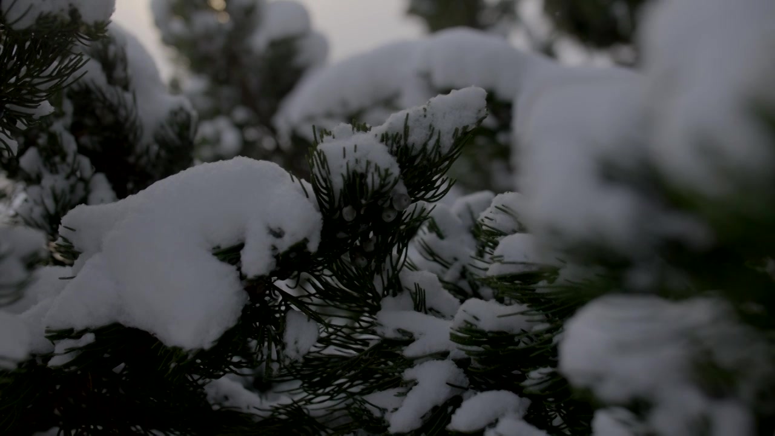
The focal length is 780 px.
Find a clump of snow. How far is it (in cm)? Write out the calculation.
Location: (177, 251)
Edges: (44, 318), (304, 195)
Size in the image = √((304 - 44)² + (318 - 195)²) = 288 px
Actual size ≈ 16.0 cm
Depth = focal length × actual size / size in the image = 780 × 16.0 / 288 = 43.3 cm
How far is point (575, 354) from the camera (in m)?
0.290
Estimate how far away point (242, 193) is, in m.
0.440
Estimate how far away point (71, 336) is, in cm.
43.4
